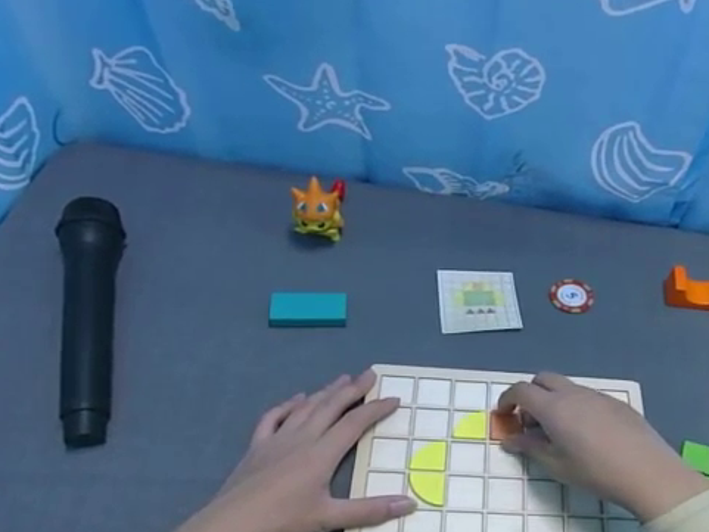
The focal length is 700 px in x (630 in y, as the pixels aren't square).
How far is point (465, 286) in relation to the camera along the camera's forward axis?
62.1 cm

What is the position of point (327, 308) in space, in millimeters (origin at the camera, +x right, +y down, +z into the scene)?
(-21, 40, 606)

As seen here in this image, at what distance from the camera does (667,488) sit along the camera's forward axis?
1.251 ft

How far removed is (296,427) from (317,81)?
32.3 centimetres

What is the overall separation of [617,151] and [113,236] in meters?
0.443

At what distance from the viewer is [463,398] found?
0.551 m

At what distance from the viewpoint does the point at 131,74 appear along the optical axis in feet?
2.335

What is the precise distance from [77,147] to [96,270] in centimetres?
21.2

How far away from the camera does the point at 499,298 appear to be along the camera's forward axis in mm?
610

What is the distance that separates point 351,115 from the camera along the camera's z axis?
663mm

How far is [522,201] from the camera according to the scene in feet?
2.296

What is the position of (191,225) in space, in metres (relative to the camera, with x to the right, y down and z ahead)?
(-0.145, -0.040, 0.702)

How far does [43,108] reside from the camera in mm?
739

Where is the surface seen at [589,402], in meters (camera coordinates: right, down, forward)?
(0.153, 0.101, 0.439)

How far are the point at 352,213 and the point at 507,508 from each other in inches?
13.77

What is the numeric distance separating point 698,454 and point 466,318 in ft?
0.750

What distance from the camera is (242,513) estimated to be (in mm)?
450
